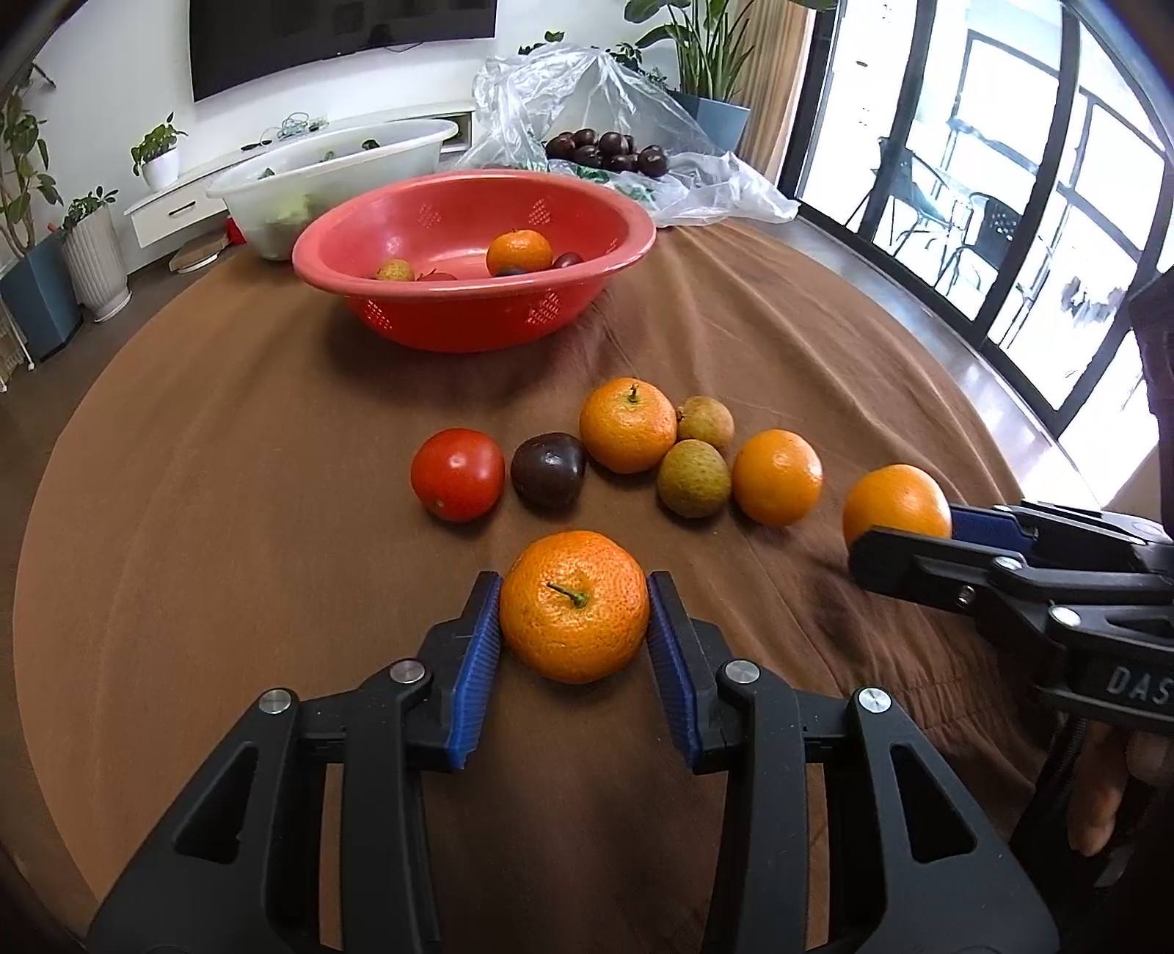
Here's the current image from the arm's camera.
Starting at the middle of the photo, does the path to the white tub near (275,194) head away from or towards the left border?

towards

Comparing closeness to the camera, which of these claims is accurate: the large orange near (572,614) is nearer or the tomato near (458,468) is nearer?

the large orange is nearer

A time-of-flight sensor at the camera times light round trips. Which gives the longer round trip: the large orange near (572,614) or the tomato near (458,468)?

the tomato

